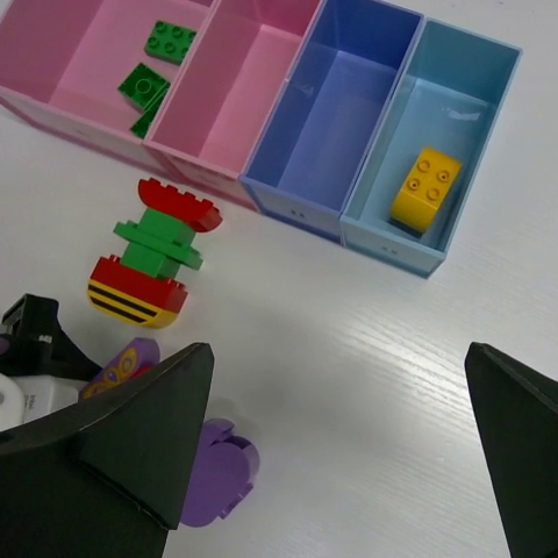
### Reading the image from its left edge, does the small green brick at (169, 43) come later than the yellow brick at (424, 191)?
No.

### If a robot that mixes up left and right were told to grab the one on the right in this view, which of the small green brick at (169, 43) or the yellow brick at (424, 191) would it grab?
The small green brick.

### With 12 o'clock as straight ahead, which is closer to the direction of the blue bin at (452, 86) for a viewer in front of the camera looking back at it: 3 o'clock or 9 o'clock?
9 o'clock.

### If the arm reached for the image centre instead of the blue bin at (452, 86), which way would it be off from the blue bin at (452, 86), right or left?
Left.

